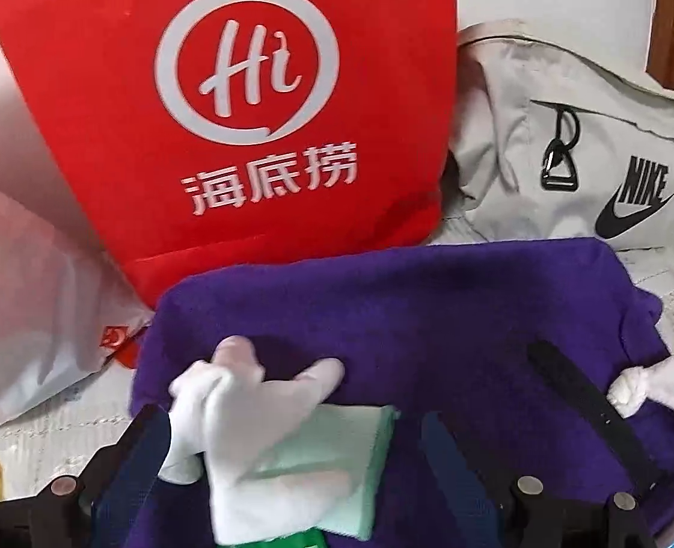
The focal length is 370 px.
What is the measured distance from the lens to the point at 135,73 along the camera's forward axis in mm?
134

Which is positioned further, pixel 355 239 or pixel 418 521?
pixel 355 239

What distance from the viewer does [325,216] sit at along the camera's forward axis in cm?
22.6

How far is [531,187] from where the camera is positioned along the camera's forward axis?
0.239 m

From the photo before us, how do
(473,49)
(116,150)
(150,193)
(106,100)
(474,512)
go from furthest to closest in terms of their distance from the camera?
(473,49) > (150,193) > (116,150) > (106,100) > (474,512)

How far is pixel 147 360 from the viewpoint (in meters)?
0.182

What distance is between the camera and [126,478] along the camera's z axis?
2.65 inches

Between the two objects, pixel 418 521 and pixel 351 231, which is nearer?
pixel 418 521

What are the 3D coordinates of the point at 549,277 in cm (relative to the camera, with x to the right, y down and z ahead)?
(16.1, -0.1, 24.5)

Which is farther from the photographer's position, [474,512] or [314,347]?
[314,347]

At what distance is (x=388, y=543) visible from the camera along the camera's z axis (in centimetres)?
14.3

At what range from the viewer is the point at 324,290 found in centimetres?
22.9

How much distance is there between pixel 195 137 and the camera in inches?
6.58

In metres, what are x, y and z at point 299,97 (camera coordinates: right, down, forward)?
(-0.017, -0.088, 0.168)

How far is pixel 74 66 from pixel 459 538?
294 millimetres

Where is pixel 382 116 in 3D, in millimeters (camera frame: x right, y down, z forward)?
(26, -86, 188)

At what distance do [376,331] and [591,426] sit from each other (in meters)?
0.156

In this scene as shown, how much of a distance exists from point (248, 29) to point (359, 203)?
123 millimetres

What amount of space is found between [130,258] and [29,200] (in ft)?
0.336

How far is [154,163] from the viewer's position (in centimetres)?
17.0

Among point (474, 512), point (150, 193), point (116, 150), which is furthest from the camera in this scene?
point (150, 193)

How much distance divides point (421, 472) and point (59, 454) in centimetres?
22.7

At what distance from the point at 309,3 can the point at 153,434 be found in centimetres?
17.9
